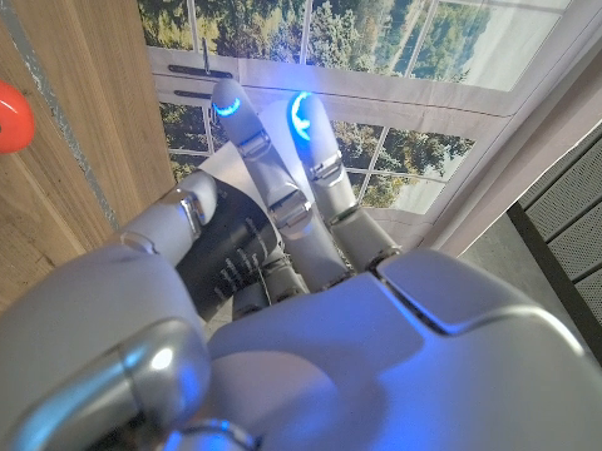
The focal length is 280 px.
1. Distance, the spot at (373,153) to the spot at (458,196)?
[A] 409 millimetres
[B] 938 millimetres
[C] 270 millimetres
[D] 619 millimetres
[C]
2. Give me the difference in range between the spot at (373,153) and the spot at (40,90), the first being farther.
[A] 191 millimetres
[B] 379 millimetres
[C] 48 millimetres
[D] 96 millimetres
[B]
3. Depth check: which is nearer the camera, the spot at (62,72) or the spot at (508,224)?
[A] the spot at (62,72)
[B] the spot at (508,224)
[A]
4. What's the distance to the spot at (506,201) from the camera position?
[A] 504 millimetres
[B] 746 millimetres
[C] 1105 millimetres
[B]
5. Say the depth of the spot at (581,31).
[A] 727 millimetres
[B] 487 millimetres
[B]
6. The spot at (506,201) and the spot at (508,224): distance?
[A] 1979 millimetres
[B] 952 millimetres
[B]
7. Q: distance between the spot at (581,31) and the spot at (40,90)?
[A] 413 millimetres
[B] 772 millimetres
[B]
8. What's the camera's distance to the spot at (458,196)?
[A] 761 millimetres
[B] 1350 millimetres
[A]
